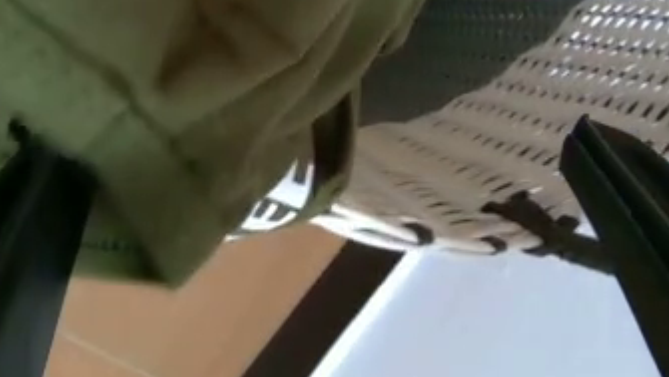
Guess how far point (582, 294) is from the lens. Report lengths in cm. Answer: 66.8 centimeters
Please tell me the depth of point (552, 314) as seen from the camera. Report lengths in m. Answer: 0.679 meters
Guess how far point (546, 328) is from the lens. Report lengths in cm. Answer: 67.6 centimeters
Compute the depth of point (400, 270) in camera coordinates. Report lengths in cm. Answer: 83.5 centimeters
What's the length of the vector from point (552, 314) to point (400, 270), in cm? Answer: 20.9 centimeters
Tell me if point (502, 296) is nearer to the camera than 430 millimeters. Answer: No
